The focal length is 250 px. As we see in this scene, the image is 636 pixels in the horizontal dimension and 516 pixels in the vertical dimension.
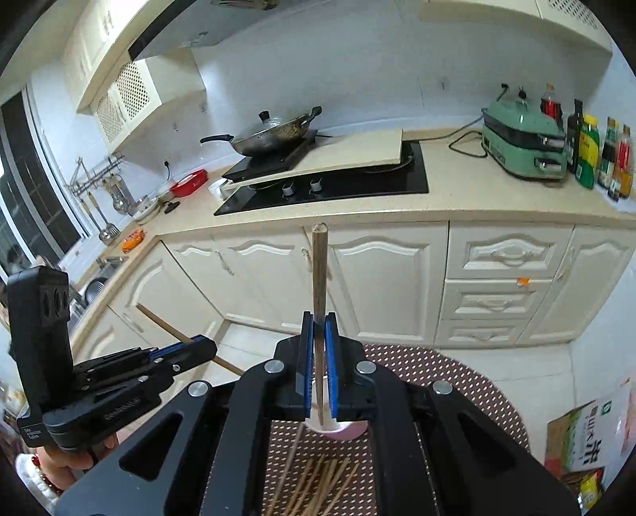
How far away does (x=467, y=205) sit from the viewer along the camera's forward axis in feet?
1.62

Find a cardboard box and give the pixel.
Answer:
(575, 436)

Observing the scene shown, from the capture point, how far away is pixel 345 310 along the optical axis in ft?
3.13

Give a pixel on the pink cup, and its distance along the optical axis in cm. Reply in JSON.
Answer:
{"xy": [346, 430], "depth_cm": 24.8}

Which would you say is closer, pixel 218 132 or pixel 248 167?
pixel 248 167

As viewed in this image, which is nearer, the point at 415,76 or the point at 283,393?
the point at 283,393

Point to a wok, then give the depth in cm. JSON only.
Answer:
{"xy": [274, 135], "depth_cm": 73.6}

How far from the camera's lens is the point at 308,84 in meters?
0.87

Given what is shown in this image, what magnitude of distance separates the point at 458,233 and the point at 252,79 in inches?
42.79

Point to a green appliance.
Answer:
(525, 135)

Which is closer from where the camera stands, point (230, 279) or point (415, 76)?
point (415, 76)

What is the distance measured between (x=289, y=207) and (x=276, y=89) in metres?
0.66

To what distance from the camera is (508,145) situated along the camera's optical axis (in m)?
0.47

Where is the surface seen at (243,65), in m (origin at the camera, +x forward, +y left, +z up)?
(0.855, 0.350, 0.919)

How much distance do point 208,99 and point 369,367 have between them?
1.44m

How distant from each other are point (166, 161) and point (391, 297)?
1696 millimetres

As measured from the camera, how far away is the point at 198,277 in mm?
1168

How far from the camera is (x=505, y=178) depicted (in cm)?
52.1

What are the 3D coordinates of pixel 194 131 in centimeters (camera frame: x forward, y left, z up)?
(119.7, 73.0, 76.1)

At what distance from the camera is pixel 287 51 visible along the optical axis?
77.1 centimetres

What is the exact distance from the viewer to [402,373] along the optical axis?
364 millimetres

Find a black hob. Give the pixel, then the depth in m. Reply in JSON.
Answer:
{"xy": [330, 186], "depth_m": 0.737}
